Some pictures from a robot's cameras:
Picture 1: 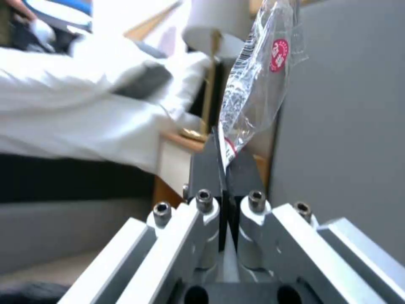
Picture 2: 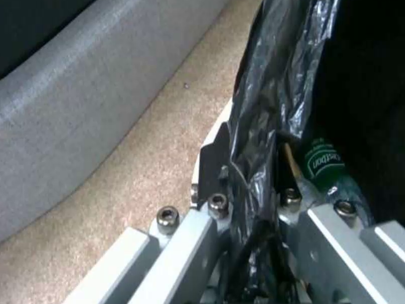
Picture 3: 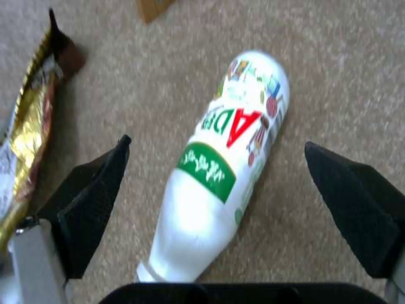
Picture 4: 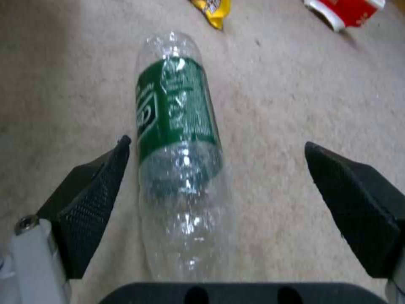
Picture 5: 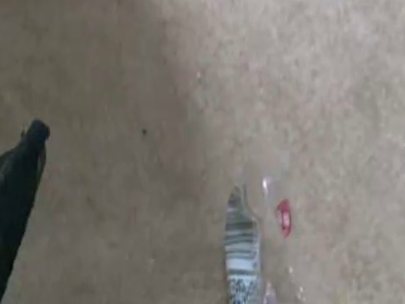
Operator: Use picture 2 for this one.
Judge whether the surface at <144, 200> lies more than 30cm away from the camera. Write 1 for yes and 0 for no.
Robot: 1
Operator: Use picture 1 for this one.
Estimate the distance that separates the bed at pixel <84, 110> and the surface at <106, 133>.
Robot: roughly 9.5cm
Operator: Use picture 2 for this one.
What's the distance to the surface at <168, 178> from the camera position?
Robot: I'd say 42.7cm.
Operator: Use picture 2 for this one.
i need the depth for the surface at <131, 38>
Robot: 38.8cm, roughly.
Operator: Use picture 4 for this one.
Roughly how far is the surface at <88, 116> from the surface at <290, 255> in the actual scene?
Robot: Straight line: 19.1cm.
